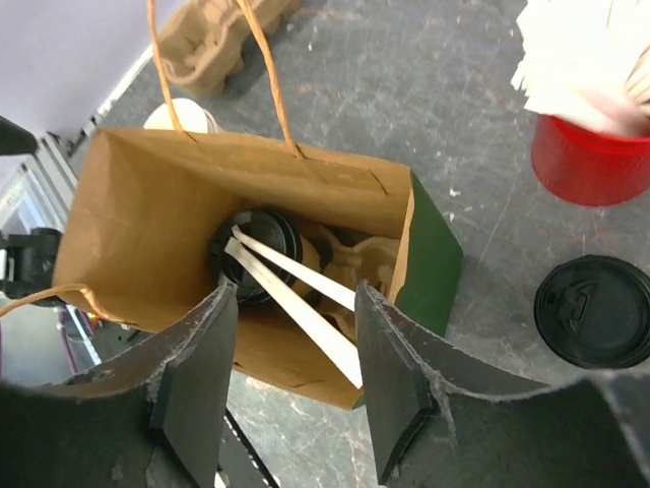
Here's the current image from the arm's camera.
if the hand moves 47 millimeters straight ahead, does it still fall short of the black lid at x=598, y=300 yes
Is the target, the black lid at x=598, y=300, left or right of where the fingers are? Compared with the jaws, the black lid at x=598, y=300 is off to the right.
